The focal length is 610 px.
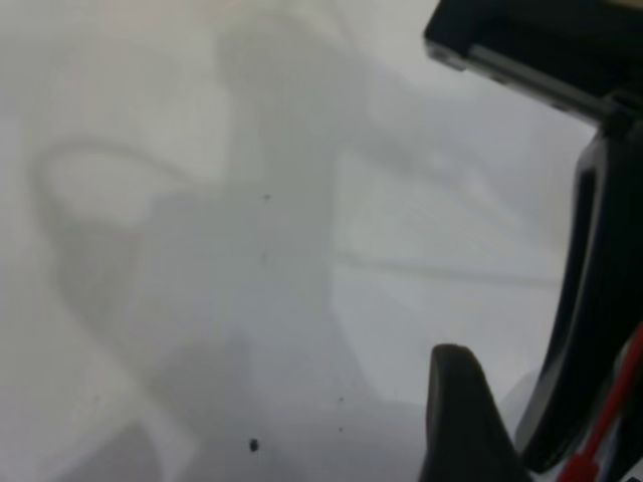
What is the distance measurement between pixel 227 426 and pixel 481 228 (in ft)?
0.659

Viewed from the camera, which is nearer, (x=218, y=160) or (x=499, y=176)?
(x=218, y=160)

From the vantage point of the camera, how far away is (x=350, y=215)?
1.021 ft

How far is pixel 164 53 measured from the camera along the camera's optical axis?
28.0cm

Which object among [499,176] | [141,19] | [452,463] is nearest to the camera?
[452,463]

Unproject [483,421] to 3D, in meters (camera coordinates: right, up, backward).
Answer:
(0.024, -0.026, -0.094)

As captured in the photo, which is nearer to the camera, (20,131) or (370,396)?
(20,131)

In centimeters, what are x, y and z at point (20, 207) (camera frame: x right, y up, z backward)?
(-10.9, 1.5, -22.0)

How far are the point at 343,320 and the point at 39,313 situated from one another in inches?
5.14

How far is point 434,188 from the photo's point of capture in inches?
13.98

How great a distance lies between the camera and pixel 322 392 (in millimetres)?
268

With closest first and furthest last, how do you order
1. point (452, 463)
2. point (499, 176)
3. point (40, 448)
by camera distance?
point (452, 463) < point (40, 448) < point (499, 176)

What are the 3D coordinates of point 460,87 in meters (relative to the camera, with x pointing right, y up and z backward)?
(0.085, 0.104, -0.399)

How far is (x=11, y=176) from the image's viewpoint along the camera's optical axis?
0.728 ft

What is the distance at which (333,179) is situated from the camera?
0.312 meters

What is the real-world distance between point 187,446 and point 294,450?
0.047 metres

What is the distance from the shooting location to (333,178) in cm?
31.2

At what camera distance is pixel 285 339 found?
0.873 feet

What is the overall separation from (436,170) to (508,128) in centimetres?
8.3

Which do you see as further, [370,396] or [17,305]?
[370,396]

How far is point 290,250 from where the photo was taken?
0.928ft

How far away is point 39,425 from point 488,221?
0.877 ft
